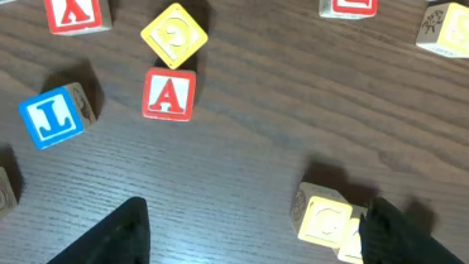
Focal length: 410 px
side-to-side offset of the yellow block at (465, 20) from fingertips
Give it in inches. Right 5.6 inches
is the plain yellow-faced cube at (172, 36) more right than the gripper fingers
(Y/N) N
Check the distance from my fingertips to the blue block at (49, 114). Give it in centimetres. 19.0 centimetres
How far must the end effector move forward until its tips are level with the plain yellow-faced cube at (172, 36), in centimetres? 16.3 centimetres
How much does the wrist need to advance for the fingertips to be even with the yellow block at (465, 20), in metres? 0.189 metres
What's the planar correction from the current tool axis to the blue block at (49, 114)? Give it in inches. Left 4.7 inches, down 2.2 inches
